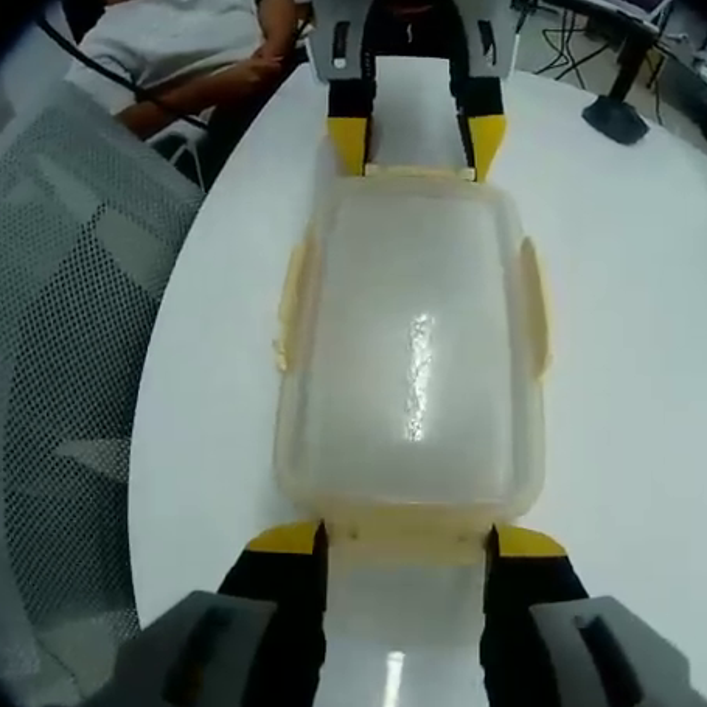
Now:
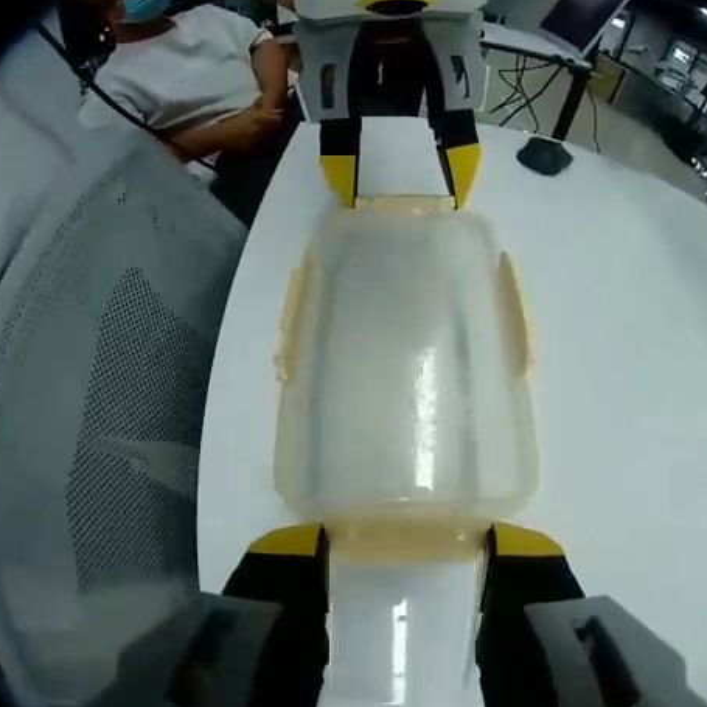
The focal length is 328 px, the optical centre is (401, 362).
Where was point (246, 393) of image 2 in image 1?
[174, 455]
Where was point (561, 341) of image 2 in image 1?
[654, 391]
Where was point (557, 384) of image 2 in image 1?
[643, 462]
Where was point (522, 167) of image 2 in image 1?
[588, 127]
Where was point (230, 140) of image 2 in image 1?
[223, 93]
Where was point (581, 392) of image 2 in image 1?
[669, 471]
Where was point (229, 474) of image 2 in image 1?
[162, 562]
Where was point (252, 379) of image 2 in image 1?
[181, 434]
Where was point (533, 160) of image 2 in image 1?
[602, 122]
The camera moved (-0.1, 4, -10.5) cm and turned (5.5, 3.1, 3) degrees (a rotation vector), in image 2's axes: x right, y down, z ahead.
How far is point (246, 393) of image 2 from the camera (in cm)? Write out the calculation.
In image 1: (174, 455)
Lens distortion: too large to triangulate
Depth by eye ≈ 22.2 cm
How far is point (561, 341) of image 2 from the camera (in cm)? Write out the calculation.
In image 1: (654, 391)
Lens distortion: too large to triangulate
Depth by eye ≈ 25.2 cm
